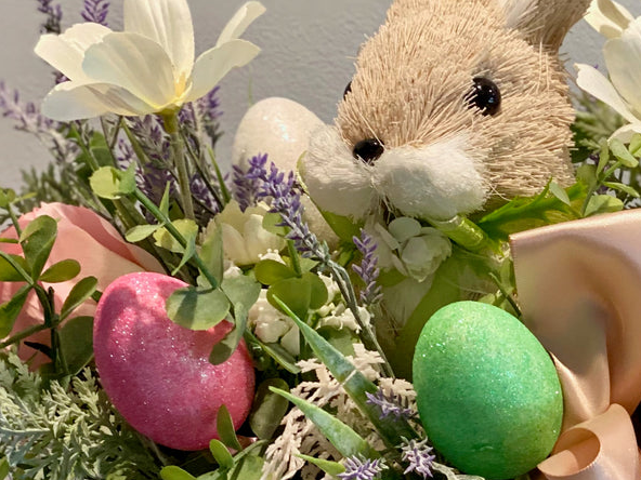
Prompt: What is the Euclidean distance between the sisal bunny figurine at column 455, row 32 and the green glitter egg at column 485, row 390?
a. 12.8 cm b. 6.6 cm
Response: a

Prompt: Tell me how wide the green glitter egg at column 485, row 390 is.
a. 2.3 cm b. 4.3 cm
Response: b

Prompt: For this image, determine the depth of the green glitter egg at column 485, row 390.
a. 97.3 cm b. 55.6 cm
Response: b

